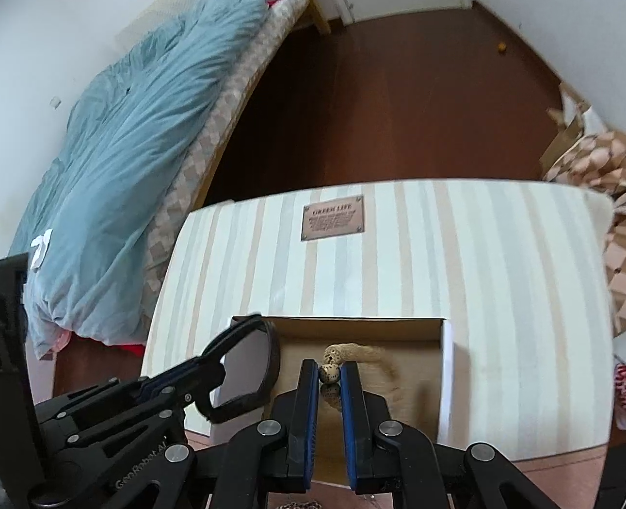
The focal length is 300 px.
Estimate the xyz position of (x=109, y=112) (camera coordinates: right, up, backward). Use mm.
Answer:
(-1077, 792, -1192)

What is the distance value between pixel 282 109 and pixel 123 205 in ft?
3.69

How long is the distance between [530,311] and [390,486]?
0.757ft

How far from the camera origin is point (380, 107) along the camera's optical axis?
108.5 cm

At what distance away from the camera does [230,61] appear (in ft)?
2.26

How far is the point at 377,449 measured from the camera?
0.07 metres

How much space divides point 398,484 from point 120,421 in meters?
0.13

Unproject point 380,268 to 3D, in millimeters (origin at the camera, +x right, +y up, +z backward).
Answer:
(66, -13, -289)

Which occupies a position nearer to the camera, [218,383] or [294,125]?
[218,383]

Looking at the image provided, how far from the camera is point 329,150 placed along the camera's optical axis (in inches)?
42.16

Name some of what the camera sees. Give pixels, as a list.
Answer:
- tan rope bracelet [360,352]

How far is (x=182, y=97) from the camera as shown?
55.1 centimetres

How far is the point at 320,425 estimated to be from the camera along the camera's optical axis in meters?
0.24

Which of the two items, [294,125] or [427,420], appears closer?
[427,420]

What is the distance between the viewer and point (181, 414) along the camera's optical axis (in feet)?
0.42

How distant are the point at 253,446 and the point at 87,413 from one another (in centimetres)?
13.8

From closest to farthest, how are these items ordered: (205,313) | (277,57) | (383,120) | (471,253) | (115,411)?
1. (115,411)
2. (471,253)
3. (205,313)
4. (383,120)
5. (277,57)

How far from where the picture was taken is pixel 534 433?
0.532 feet
